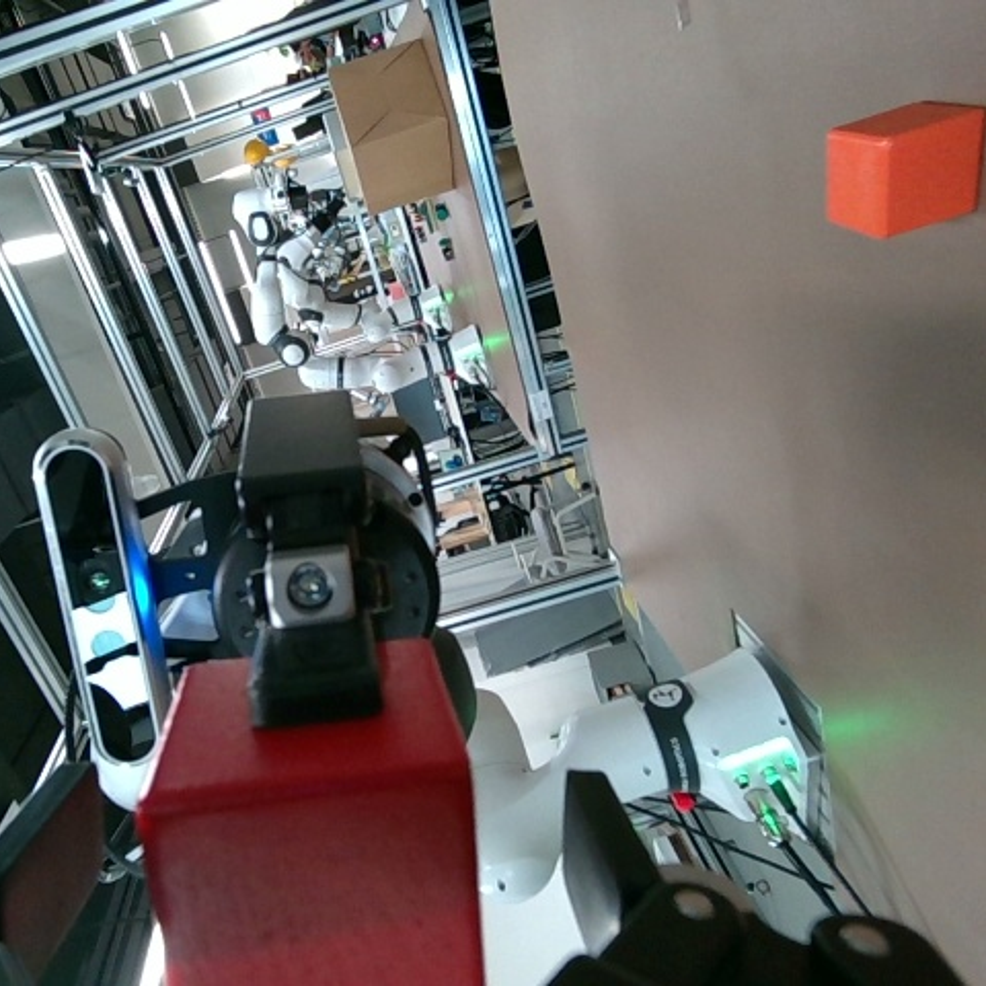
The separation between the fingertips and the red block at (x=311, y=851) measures 38 millimetres.
